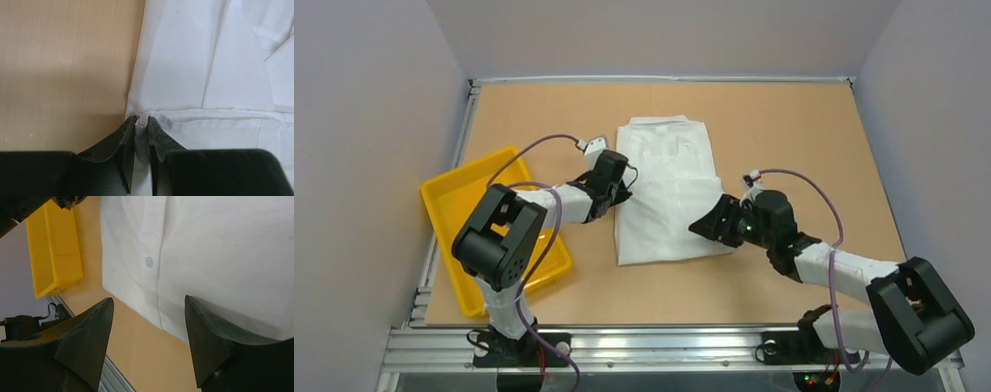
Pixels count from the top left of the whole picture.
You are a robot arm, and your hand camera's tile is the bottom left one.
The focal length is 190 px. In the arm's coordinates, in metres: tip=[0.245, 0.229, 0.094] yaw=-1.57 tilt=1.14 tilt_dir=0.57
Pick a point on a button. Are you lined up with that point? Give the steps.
Button: pixel (149, 262)
Spot straight below the gripper: (190, 296)
Gap right in the picture ~ -0.054 m
Gap up in the picture ~ 0.035 m
Picture right, in the arm's axes = (cos(yaw), sin(yaw)) = (cos(-1.57), sin(-1.57)) = (0.001, -1.000)
Picture up, in the arm's axes = (-sin(yaw), cos(yaw)) = (1.000, 0.001)
Move = gap right * picture right + gap up * picture up = -0.054 * (0.001, -1.000) + 0.035 * (1.000, 0.001) = (0.035, 0.054) m
New position = tip + move = (0.245, 0.229) + (0.035, 0.054) = (0.280, 0.283) m
Length of the move = sqrt(0.035**2 + 0.054**2) = 0.064 m
Lined up (within 0.02 m)? 0.064 >= 0.02, so no
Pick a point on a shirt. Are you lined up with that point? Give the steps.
Shirt: pixel (218, 220)
Spot straight below the gripper: (190, 296)
Gap right in the picture ~ 0.031 m
Gap up in the picture ~ 0.063 m
Picture right, in the arm's axes = (cos(yaw), sin(yaw)) = (cos(-1.57), sin(-1.57)) = (0.001, -1.000)
Picture up, in the arm's axes = (-sin(yaw), cos(yaw)) = (1.000, 0.001)
Move = gap right * picture right + gap up * picture up = 0.031 * (0.001, -1.000) + 0.063 * (1.000, 0.001) = (0.063, -0.031) m
New position = tip + move = (0.245, 0.229) + (0.063, -0.031) = (0.308, 0.198) m
Length of the move = sqrt(0.063**2 + (-0.031)**2) = 0.070 m
Lined up (within 0.02 m)? 0.070 >= 0.02, so no
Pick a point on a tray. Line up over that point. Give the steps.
Tray: pixel (52, 250)
Spot straight below the gripper: (190, 296)
Gap right in the picture ~ -0.300 m
Gap up in the picture ~ 0.071 m
Picture right, in the arm's axes = (cos(yaw), sin(yaw)) = (cos(-1.57), sin(-1.57)) = (0.001, -1.000)
Picture up, in the arm's axes = (-sin(yaw), cos(yaw)) = (1.000, 0.001)
Move = gap right * picture right + gap up * picture up = -0.300 * (0.001, -1.000) + 0.071 * (1.000, 0.001) = (0.071, 0.300) m
New position = tip + move = (0.245, 0.229) + (0.071, 0.300) = (0.316, 0.529) m
Length of the move = sqrt(0.071**2 + 0.300**2) = 0.308 m
Lined up already (within 0.02 m)? 0.308 >= 0.02, so no
